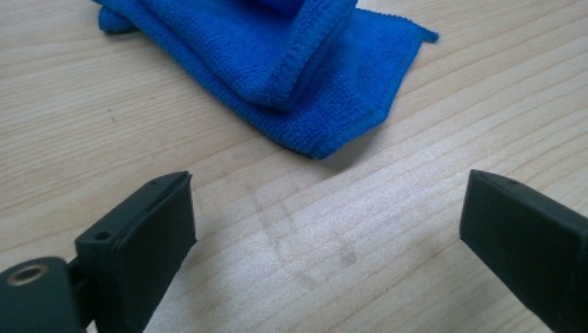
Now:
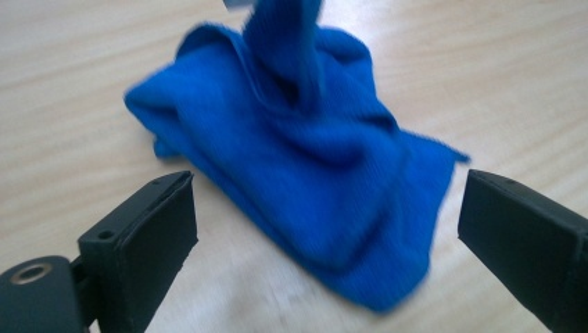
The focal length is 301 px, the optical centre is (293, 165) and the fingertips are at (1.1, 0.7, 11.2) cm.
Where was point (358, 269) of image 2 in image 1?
[305, 113]
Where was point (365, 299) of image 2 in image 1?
[313, 140]
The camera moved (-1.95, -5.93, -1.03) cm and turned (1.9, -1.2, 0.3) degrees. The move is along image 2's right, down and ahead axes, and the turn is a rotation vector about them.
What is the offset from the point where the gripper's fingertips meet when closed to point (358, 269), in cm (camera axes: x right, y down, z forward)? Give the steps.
Match in image 1: (305, 113)
Lens distortion: small
With the camera's turn undone = (305, 113) rotated by (-1.9, 1.2, -0.3) degrees = (311, 123)
Parallax in y = 123 - 269 = -146 px
Pixels from centre = 123 - 165 = -42 px
Depth = (focal length * move down - pixels from centre * move ahead) / parallax = (301 * (-5.93) - (-42) * (-1.03)) / (-146) = (-1784.93 - 43.26) / (-146) = -1828.19 / (-146) = 12.5 cm
Right of the camera = (x - centre x) * depth / focal length = (358 - 293) * 12.5 / 301 = 2.7 cm
Down from the camera = (y - centre y) * depth / focal length = (269 - 165) * 12.5 / 301 = 4.3 cm
From the fingertips = (right, down, depth) - fingertips = (2.7, 4.3, 12.5) - (1.1, 0.7, 11.2) = (1.6, 3.6, 1.3) cm
If I closed now, would that point be between the fingertips? no
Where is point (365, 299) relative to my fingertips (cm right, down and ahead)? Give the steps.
Match in image 1: (313, 140)
Lens distortion: small
With the camera's turn undone = (313, 140) rotated by (-1.9, 1.2, -0.3) degrees = (319, 150)
Parallax in y = 150 - 299 = -149 px
Pixels from centre = 150 - 165 = -15 px
Depth = (focal length * move down - pixels from centre * move ahead) / parallax = (301 * (-5.93) - (-15) * (-1.03)) / (-149) = (-1784.93 - 15.45) / (-149) = -1800.38 / (-149) = 12.1 cm
Right of the camera = (x - centre x) * depth / focal length = (365 - 293) * 12.1 / 301 = 2.9 cm
Down from the camera = (y - centre y) * depth / focal length = (299 - 165) * 12.1 / 301 = 5.4 cm
From the fingertips = (right, down, depth) - fingertips = (2.9, 5.4, 12.1) - (1.1, 0.7, 11.2) = (1.8, 4.7, 0.9) cm
If I closed now, would that point be between the fingertips? no
